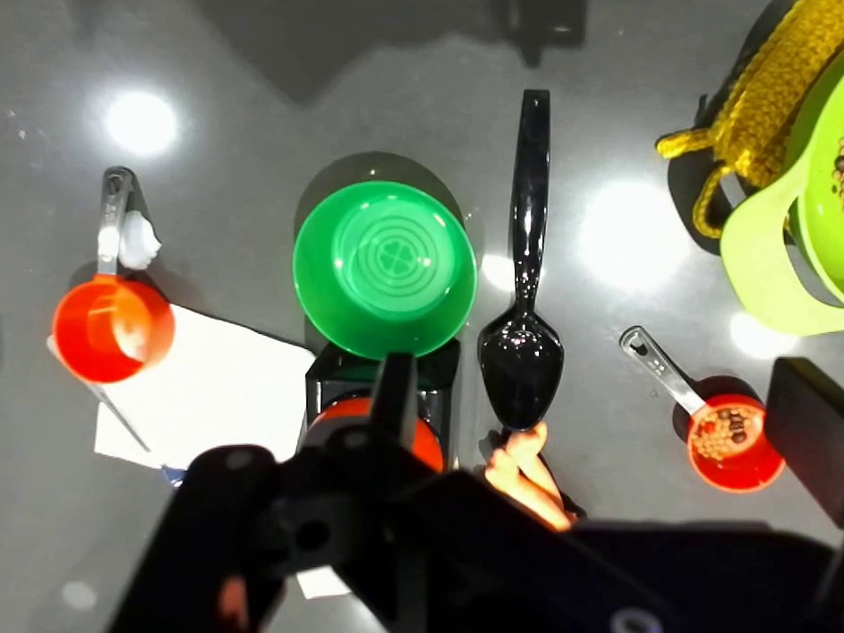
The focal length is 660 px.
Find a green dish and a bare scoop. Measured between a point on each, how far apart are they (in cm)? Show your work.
Green dish: pixel (384, 270), depth ~ 45.9 cm
Bare scoop: pixel (113, 329), depth ~ 49.4 cm
Difference in the image plane ~ 21.3 cm
Depth difference = 49.4 - 45.9 = 3.5 cm
Total distance = sqrt(difference in the image plane**2 + depth difference**2) = sqrt(21.3**2 + 3.5**2) = 21.6 cm
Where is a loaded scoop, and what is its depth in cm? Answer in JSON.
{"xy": [742, 474], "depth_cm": 47.1}
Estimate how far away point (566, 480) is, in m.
0.516
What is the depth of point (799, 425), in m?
0.146
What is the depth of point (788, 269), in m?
0.347
